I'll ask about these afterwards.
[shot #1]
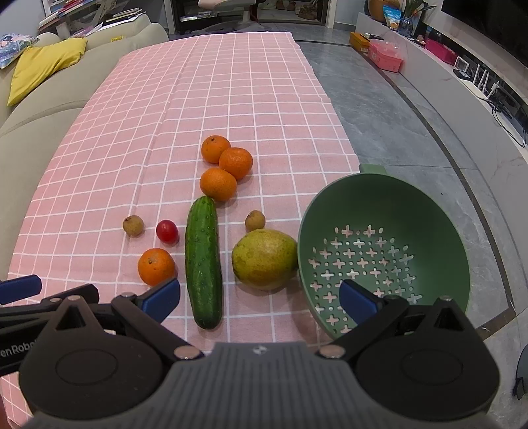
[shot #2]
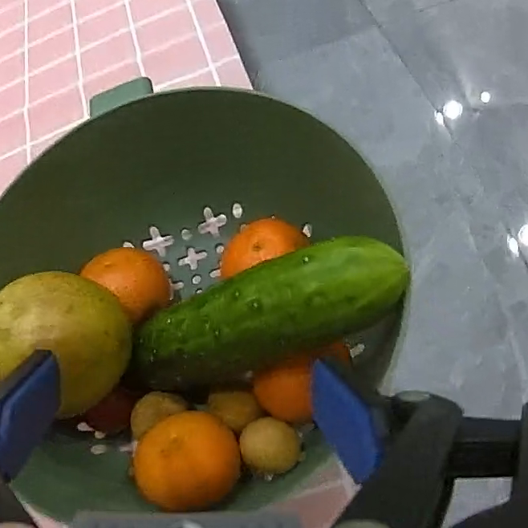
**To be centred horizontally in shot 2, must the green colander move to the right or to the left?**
right

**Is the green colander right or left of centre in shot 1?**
right

